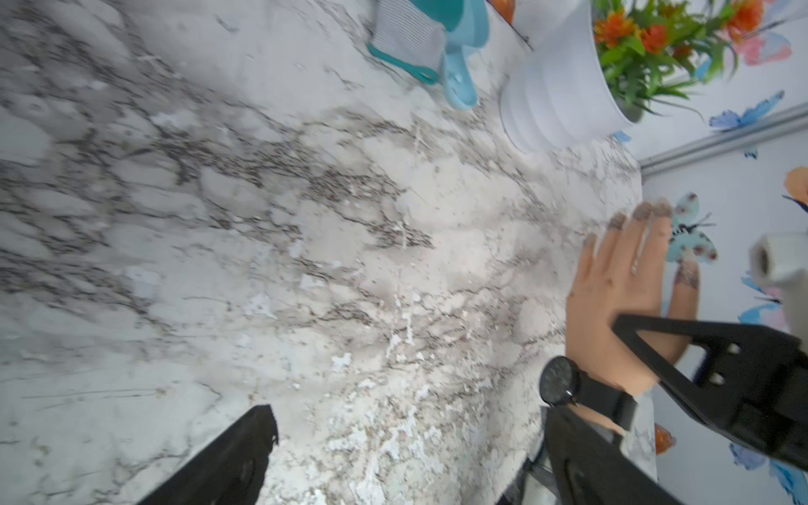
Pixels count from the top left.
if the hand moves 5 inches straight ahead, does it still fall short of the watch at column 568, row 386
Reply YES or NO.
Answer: NO
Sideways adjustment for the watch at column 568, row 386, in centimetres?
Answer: It's 12.8 centimetres to the right.
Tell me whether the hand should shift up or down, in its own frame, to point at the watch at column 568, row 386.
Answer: Go down.
